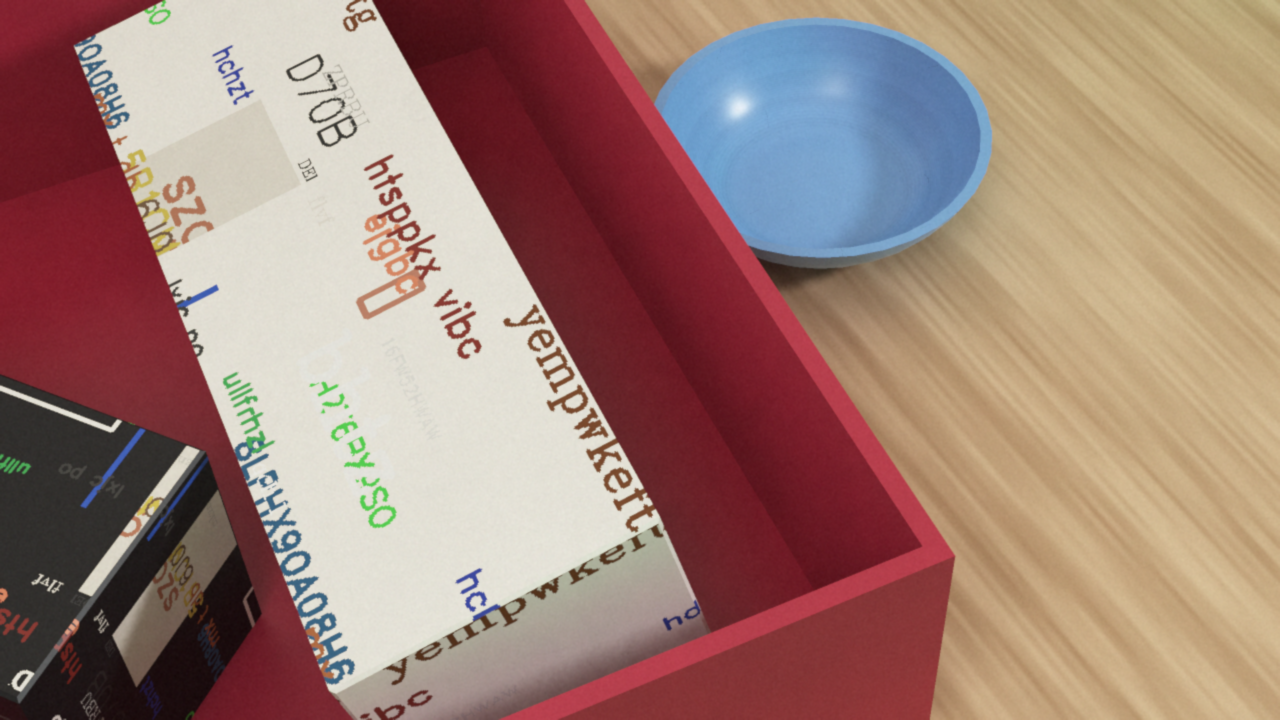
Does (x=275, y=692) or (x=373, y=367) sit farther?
(x=275, y=692)

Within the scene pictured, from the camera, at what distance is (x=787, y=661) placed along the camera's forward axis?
14.85 inches

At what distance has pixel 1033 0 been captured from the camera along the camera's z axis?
0.589m

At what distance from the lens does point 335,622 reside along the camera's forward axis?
1.231 feet

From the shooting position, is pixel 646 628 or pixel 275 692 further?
pixel 275 692

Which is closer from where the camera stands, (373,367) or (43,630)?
(43,630)

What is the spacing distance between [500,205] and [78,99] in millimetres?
118

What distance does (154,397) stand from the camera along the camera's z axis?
0.500m

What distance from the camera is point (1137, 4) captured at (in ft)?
1.925

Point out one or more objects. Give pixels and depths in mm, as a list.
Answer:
- bowl [829,137]: 550 mm

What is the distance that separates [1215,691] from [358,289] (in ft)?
0.689

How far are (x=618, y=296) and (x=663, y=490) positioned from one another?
0.064 meters

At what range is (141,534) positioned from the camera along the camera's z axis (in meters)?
0.395

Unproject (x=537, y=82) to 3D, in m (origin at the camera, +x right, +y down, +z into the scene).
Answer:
(-0.028, -0.076, 0.537)

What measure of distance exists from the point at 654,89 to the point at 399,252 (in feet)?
0.547

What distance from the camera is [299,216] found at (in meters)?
0.436

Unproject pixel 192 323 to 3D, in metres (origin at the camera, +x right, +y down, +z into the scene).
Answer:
(-0.097, -0.008, 0.426)

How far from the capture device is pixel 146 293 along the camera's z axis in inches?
20.59
